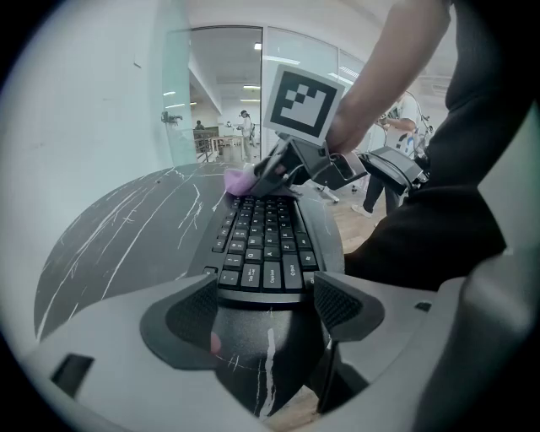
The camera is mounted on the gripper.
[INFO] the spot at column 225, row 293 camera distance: 3.8 inches
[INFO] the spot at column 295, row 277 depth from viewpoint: 4.3 inches
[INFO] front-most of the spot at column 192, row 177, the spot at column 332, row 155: the spot at column 332, row 155
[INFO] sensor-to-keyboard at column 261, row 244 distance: 5.5 inches
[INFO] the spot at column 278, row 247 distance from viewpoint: 5.4 inches
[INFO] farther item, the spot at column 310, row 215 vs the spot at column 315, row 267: the spot at column 310, row 215
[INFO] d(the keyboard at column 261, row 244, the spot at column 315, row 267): 2.5 inches
